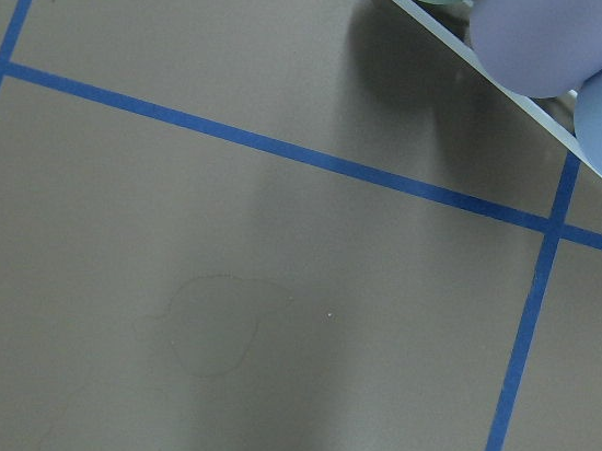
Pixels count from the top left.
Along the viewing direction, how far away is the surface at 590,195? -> About 34 centimeters
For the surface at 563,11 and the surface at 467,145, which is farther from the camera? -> The surface at 467,145
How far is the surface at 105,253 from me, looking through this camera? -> About 35 centimeters
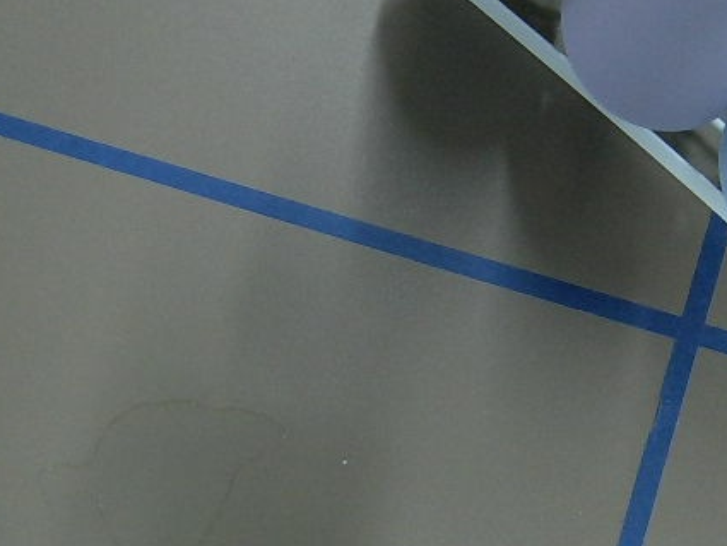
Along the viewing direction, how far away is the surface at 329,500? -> About 34 centimeters
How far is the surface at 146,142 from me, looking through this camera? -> About 36 centimeters
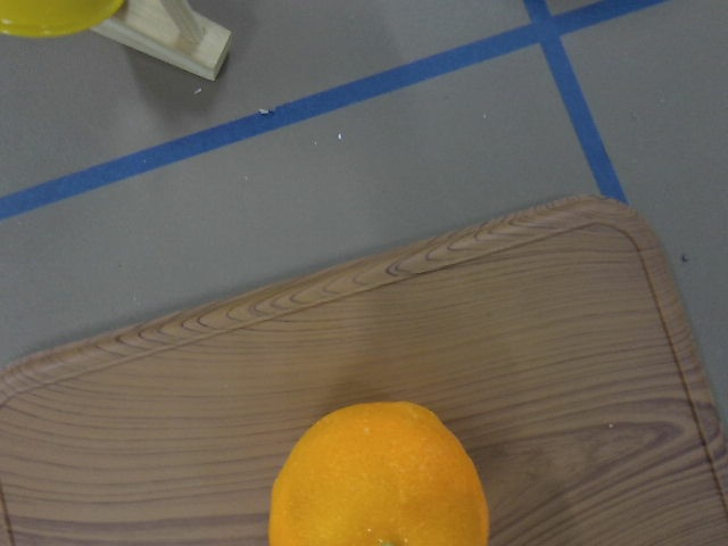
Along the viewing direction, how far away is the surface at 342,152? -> About 23 centimeters
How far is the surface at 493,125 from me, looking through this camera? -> About 24 centimeters
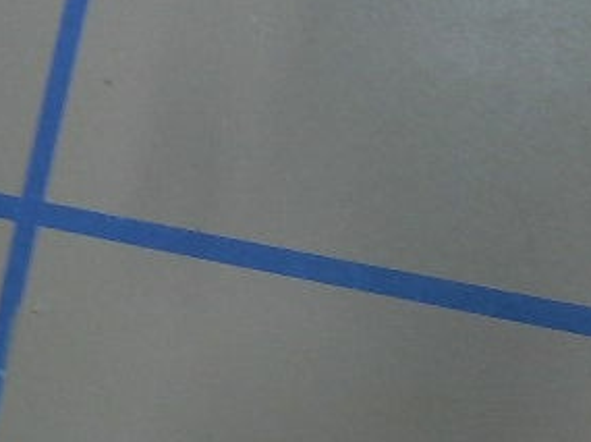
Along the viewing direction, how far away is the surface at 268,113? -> About 38 centimeters
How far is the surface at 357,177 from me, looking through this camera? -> About 37 centimeters
